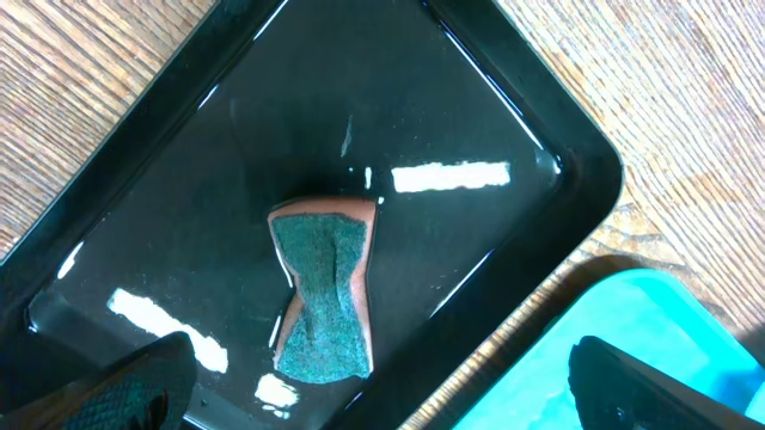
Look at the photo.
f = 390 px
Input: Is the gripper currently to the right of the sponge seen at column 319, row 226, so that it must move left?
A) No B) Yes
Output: B) Yes
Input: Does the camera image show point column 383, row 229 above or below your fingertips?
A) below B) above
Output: B) above
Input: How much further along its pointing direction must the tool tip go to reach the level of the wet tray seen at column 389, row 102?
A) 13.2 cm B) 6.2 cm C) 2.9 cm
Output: A) 13.2 cm
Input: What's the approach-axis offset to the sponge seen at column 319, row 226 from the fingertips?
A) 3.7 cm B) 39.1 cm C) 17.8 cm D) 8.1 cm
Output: D) 8.1 cm
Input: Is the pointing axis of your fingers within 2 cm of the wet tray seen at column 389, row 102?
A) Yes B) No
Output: B) No
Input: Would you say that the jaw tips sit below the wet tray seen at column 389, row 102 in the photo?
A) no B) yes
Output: B) yes
